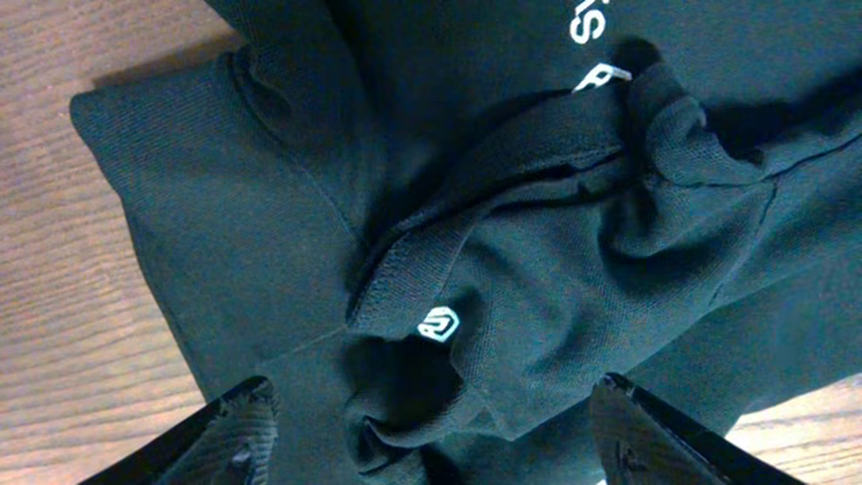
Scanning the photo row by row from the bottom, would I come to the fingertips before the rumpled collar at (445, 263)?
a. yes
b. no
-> a
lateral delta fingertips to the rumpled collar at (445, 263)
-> Right: 4mm
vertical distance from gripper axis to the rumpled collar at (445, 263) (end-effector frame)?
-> Up: 9mm
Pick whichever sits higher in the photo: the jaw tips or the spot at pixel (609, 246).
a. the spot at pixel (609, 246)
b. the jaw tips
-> a
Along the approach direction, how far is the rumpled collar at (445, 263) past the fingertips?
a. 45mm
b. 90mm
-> a
